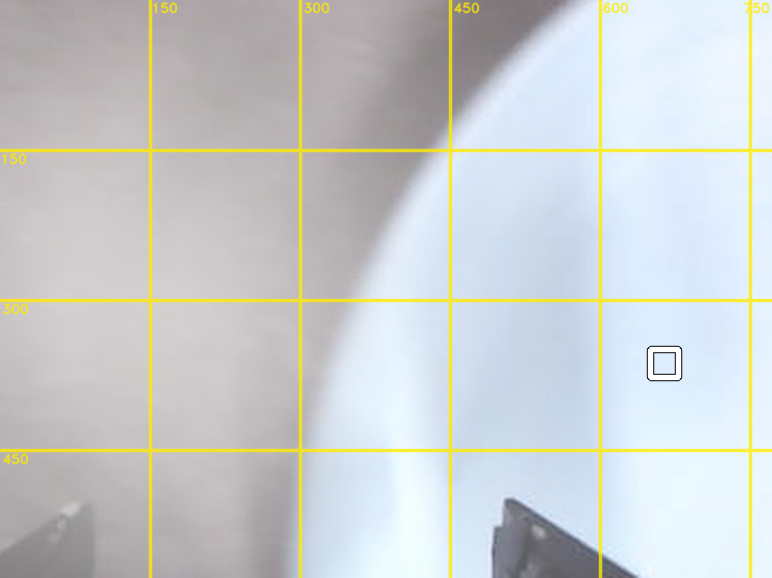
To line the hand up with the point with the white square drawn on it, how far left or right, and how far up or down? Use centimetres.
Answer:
6.2 cm right and 1.1 cm up, then it's aligned.
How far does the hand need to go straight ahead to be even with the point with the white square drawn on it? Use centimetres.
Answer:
3.7 cm from the fingertips.
